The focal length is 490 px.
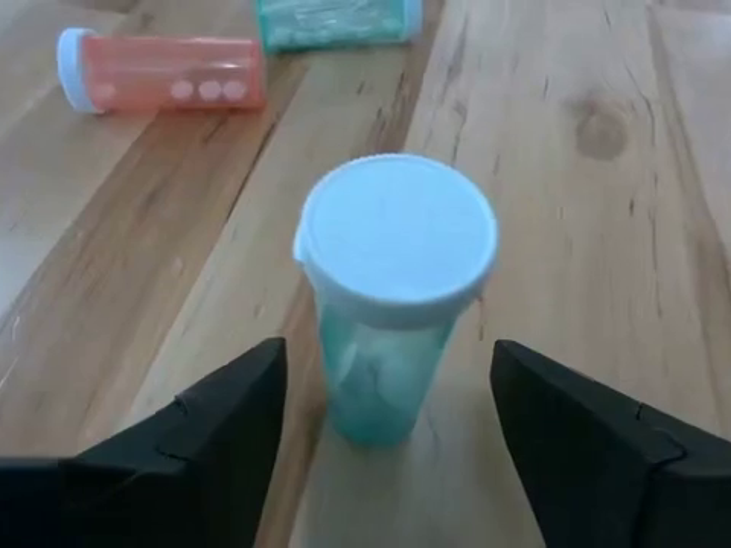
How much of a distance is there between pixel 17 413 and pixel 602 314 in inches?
5.74

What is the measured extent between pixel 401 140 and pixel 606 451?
12.3 cm

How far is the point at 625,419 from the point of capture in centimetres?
7.1

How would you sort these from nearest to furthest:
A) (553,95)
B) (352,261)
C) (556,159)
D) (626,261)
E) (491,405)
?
(352,261), (491,405), (626,261), (556,159), (553,95)

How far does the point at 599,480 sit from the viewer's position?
7.0 cm

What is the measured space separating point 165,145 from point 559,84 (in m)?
0.147

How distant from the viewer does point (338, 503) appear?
4.03 inches

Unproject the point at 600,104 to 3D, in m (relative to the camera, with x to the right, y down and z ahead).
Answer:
(0.087, -0.063, 0.184)

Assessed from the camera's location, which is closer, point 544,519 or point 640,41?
point 544,519

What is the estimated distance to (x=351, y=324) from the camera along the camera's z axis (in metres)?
0.067

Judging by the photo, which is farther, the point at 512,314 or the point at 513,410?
the point at 512,314

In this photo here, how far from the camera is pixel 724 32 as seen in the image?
21.6 centimetres

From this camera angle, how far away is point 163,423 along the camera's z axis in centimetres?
6.6

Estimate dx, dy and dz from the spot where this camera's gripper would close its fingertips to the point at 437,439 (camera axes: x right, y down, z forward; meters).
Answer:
(0.009, 0.017, 0.001)

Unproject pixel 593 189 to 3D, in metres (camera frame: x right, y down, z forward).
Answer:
(0.072, -0.027, 0.158)

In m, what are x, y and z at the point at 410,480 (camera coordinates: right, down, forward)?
(0.010, 0.044, 0.106)

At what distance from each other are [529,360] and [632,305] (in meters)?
0.057

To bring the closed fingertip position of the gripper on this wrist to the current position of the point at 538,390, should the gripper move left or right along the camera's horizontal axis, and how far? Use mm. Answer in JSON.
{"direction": "right", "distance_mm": 23}

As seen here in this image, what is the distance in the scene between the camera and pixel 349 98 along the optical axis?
180mm

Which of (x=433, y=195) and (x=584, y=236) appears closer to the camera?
(x=433, y=195)

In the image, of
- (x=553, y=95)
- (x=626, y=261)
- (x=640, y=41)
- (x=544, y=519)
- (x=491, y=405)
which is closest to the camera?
(x=544, y=519)

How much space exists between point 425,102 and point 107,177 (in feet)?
0.366

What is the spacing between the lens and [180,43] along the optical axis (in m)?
0.162

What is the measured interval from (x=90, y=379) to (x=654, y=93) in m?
0.211

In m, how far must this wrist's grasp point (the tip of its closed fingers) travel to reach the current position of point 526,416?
0.030

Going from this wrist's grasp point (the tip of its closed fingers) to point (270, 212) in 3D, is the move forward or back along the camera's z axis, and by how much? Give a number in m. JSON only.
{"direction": "forward", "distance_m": 0.038}

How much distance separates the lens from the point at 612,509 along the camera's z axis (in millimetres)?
68
